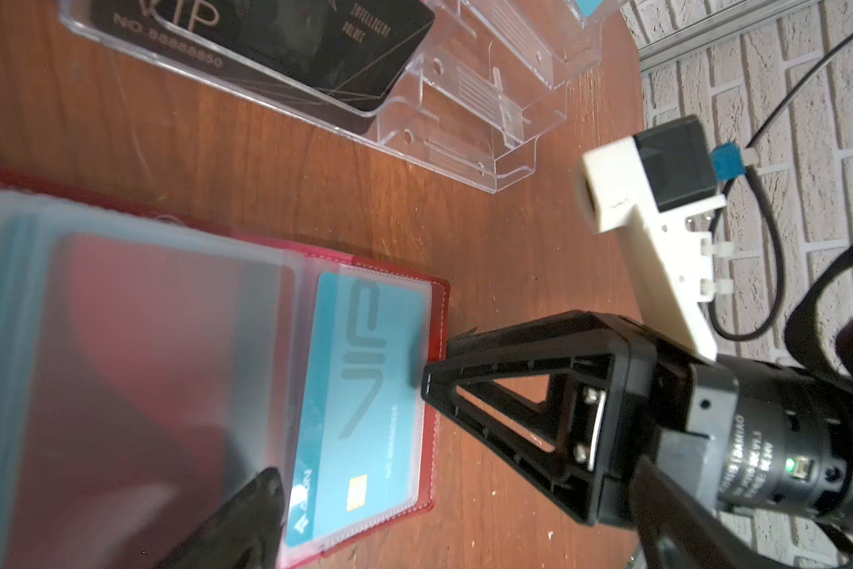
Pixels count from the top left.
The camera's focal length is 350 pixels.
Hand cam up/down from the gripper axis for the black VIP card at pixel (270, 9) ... up
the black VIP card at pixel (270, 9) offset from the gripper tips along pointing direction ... 6.6 cm
